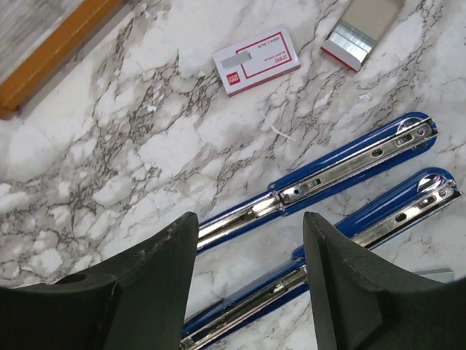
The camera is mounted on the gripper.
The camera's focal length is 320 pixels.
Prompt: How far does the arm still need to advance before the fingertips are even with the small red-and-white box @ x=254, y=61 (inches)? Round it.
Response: 7 inches

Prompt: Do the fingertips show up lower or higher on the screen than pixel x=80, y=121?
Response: lower

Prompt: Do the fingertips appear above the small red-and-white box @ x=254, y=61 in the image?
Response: no

